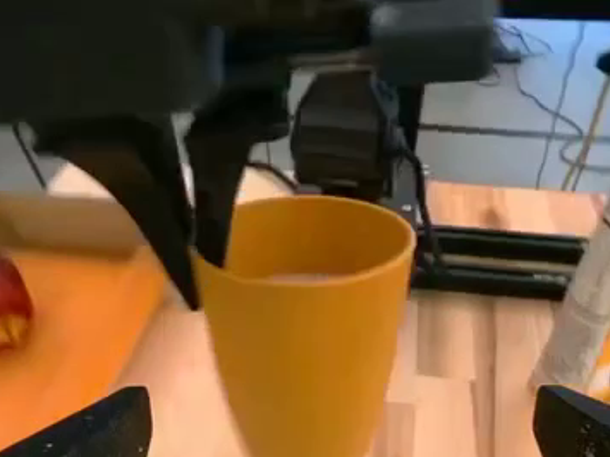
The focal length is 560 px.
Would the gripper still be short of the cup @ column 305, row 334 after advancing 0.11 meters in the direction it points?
no

